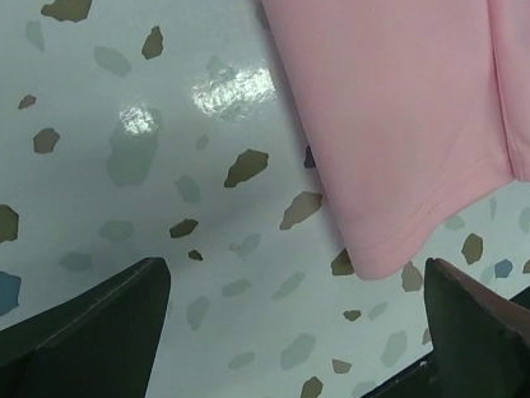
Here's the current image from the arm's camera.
[request] What forward advance puts the fingertips level with the pink cloth at pixel column 461, row 18? Round it.
[reply] ~11 centimetres
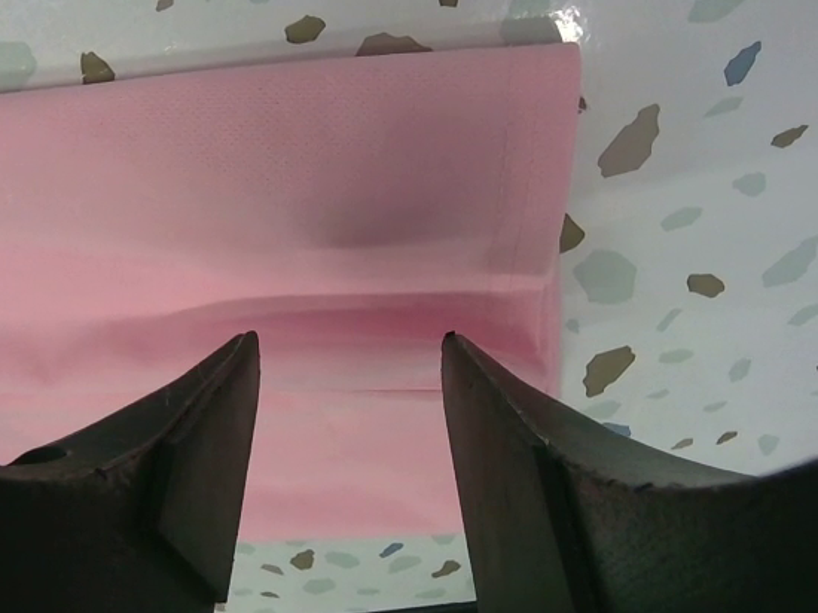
[request] What forward advance puts the fingertips level with the pink cloth at pixel column 69, row 241? Round it.
[reply] ~5 centimetres
